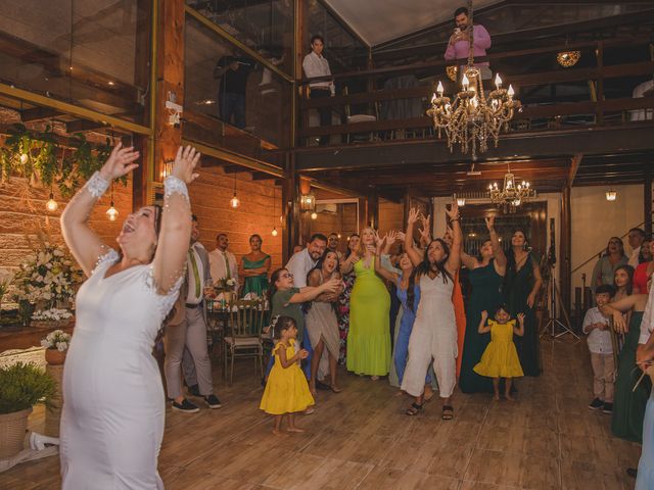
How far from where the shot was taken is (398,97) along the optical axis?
7895 millimetres

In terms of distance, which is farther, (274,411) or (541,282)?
(541,282)

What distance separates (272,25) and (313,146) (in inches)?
88.2

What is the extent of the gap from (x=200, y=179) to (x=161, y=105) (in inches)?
114

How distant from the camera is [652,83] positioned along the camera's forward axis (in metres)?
7.79

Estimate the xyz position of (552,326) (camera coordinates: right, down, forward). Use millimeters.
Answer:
(4192, 1511, 9805)

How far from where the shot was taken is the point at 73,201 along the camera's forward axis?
2.11 m

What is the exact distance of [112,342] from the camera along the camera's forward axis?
175cm

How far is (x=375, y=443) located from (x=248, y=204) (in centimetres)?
687

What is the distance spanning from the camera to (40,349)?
232 inches

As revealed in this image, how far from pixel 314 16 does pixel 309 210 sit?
3885 millimetres

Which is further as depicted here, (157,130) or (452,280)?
(157,130)

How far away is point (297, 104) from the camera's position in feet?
29.1

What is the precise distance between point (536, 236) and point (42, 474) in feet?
35.6

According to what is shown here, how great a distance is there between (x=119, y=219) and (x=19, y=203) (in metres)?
1.34

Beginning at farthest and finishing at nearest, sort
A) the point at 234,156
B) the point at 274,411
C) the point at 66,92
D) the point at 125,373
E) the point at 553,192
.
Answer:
the point at 553,192, the point at 234,156, the point at 66,92, the point at 274,411, the point at 125,373

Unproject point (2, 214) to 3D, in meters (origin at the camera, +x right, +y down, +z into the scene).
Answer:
(-3.75, -0.35, 6.09)

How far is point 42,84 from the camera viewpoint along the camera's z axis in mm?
4969

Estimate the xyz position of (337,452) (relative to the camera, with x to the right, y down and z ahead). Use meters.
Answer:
(0.08, 1.55, 3.94)

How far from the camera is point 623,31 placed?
10.4 m

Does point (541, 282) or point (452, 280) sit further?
point (541, 282)

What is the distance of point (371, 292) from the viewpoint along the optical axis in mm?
5914

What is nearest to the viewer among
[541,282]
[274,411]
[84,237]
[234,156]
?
[84,237]
